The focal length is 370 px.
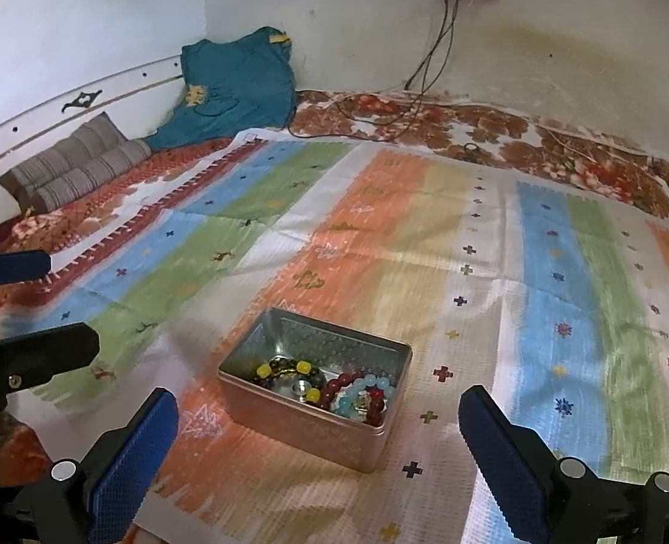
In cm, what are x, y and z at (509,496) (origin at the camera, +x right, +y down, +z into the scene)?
(4.4, 5.4, 7.1)

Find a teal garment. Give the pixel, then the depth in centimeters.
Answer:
[230, 82], 104.8 centimeters

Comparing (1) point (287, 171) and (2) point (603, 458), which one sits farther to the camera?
(1) point (287, 171)

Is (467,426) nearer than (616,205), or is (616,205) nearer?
(467,426)

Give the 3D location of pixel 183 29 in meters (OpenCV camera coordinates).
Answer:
(-0.553, -0.920, 1.084)

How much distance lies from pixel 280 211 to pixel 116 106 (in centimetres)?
80.5

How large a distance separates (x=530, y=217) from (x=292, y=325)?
1.615 feet

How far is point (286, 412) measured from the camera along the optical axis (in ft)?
0.859

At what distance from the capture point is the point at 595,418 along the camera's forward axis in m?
0.289

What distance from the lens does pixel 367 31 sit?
3.267 ft

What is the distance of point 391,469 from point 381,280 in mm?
255

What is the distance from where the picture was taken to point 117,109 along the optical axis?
3.095 ft

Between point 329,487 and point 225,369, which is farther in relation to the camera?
point 225,369

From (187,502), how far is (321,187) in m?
0.567

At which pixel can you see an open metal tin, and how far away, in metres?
(302, 431), 0.269 metres

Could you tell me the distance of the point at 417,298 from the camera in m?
0.444

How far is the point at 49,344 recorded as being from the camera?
100 mm

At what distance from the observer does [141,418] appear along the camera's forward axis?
8.5cm

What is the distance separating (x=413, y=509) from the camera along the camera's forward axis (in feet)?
0.758

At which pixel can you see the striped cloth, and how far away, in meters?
[536, 287], 0.449 meters
